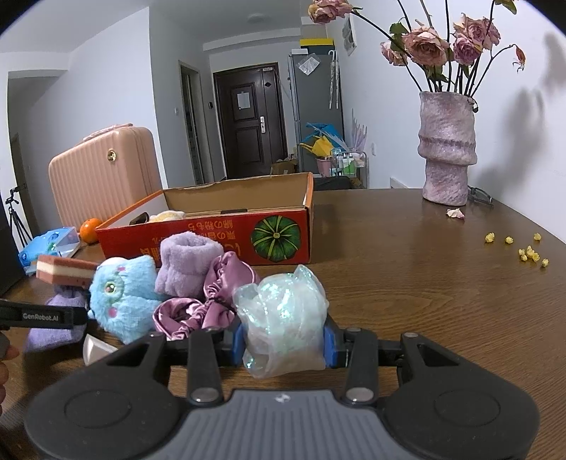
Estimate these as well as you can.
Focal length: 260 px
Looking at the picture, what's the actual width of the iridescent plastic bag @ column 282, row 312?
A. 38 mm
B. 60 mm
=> A
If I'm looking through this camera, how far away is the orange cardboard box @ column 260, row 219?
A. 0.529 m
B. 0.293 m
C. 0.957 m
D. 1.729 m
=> B
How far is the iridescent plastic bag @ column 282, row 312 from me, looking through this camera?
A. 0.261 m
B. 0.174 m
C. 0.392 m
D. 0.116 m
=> D
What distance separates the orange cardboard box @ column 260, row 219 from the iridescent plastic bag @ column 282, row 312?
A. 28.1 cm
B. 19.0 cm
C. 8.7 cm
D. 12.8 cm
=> B
